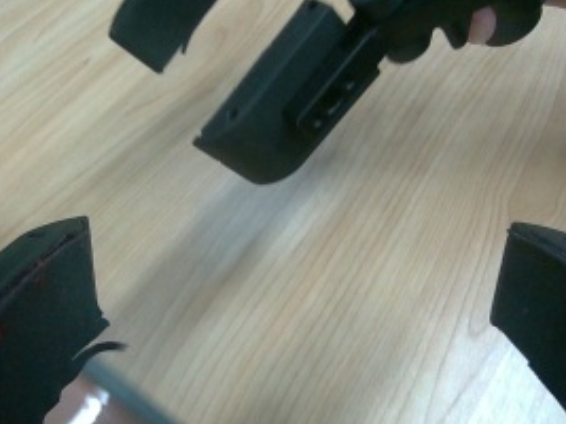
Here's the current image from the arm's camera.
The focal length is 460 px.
[request] the spot at pixel x=215, y=299 vs the spot at pixel x=115, y=132, which is further away
[reply] The spot at pixel x=115, y=132.
[request] Looking at this photo, would you say the spot at pixel x=181, y=157 is nearer to the camera than the spot at pixel x=268, y=401? Answer yes or no.
[reply] No.
[request] Say the depth of the spot at pixel x=520, y=115. Use meters. Round it.
[reply] 0.29 meters.
[request] Find the distance between the spot at pixel x=327, y=124 and the camera. Use meters. Round it.
[reply] 0.11 meters.
